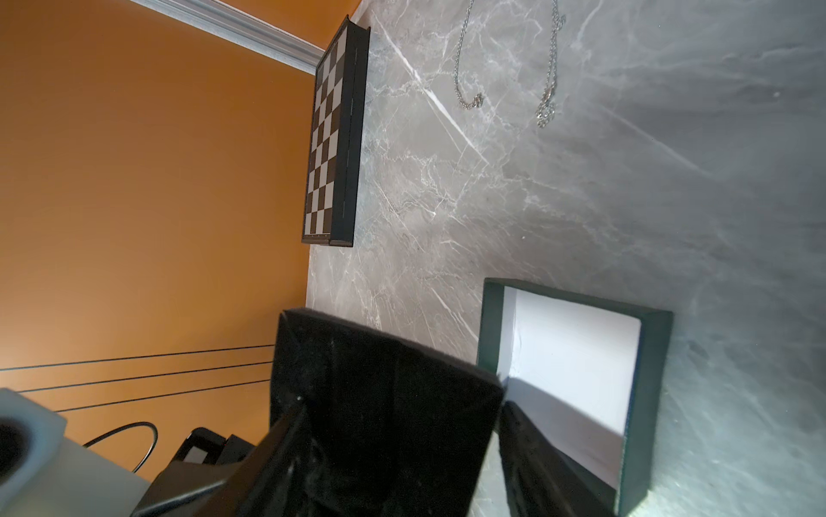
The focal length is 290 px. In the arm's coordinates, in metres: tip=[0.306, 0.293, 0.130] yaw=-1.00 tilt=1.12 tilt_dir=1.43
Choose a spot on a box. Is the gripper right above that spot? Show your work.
Box: at (574, 350)
Where the gripper would land: (405, 417)
Offset right in the image ≈ -0.005 m (measured parallel to the ground, though from here the point appears right of the landing spot)
Offset up in the image ≈ 0.010 m
Image right, in the arm's axes = (cos(yaw), sin(yaw)) = (cos(-1.00), sin(-1.00)) = (0.540, -0.841)
Image up, in the arm's axes = (-sin(yaw), cos(yaw)) = (0.841, 0.540)
Move = offset right × image right + offset up × image up = -0.005 × (0.540, -0.841) + 0.010 × (0.841, 0.540) = (0.006, 0.010) m
New position = tip + move = (0.306, 0.293) + (0.006, 0.010) = (0.312, 0.303) m
Distance to move = √(0.006² + 0.010²) = 0.012 m
Lined up (within 0.02 m)? 0.012 < 0.02, so yes
